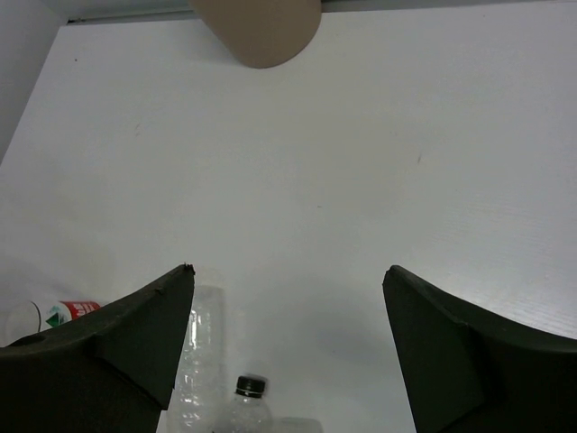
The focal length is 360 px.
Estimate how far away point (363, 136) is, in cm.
45.5
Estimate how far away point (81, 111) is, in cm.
68.6
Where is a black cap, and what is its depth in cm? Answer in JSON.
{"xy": [249, 387], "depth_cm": 39.6}
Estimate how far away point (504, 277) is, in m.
0.358
